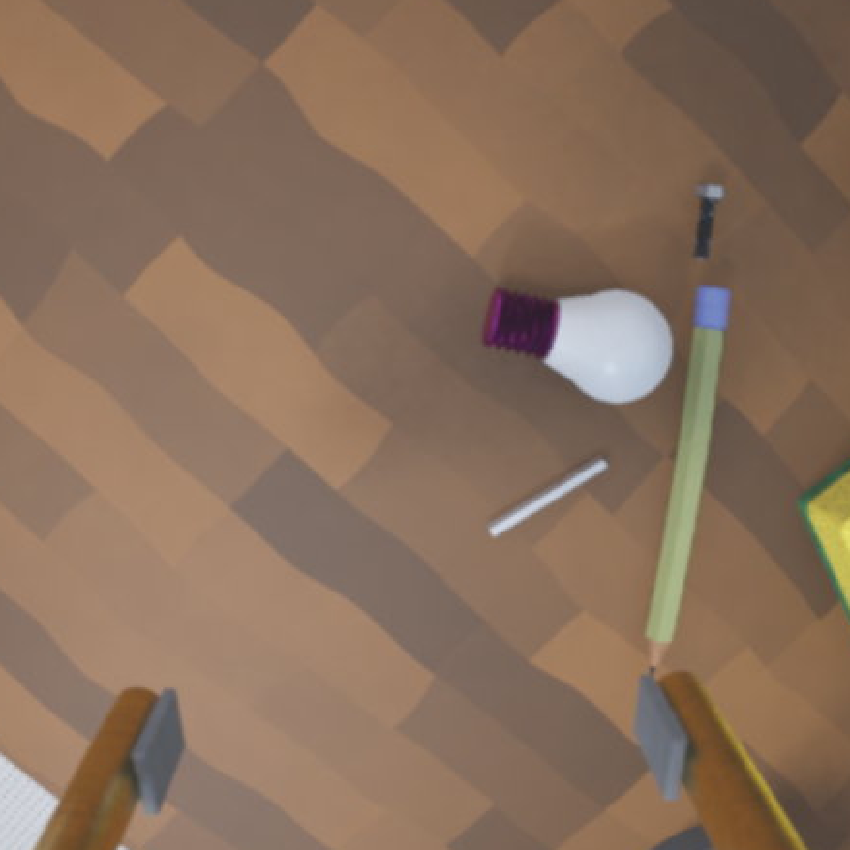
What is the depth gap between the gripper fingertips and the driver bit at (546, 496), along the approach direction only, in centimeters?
roughly 11.4cm
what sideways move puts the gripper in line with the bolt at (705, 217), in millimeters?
87mm right
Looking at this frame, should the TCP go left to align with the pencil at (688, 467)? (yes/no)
no
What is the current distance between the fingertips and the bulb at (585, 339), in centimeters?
roughly 11.6cm
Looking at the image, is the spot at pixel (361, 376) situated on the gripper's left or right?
left
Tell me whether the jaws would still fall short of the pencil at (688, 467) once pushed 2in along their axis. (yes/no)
yes
